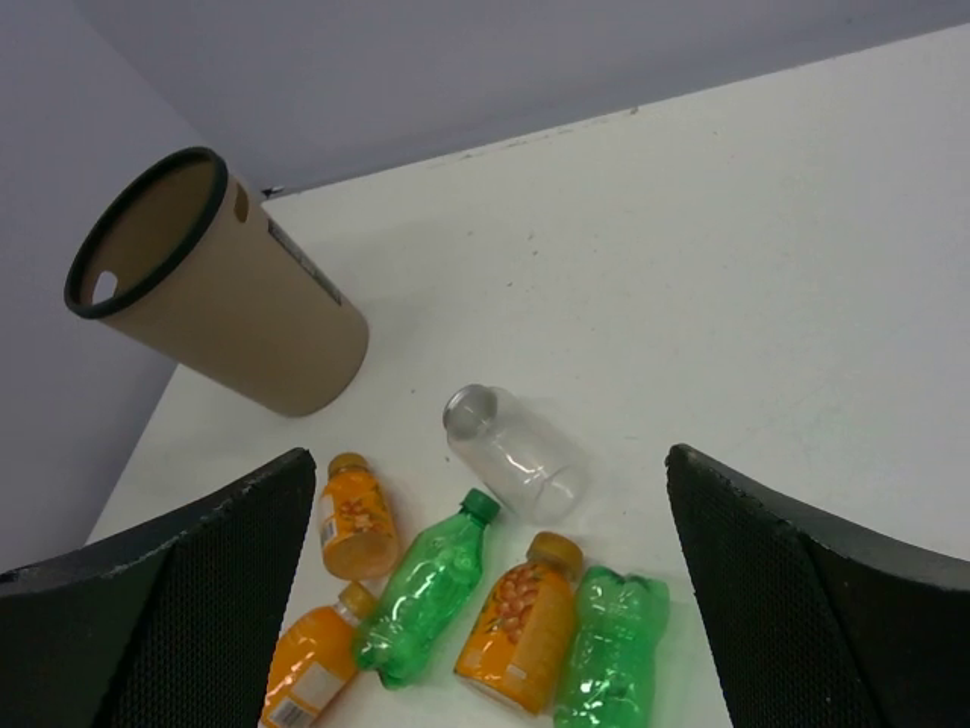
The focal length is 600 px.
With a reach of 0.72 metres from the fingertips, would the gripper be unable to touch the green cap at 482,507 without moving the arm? no
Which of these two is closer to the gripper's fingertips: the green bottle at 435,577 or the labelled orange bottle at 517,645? the labelled orange bottle
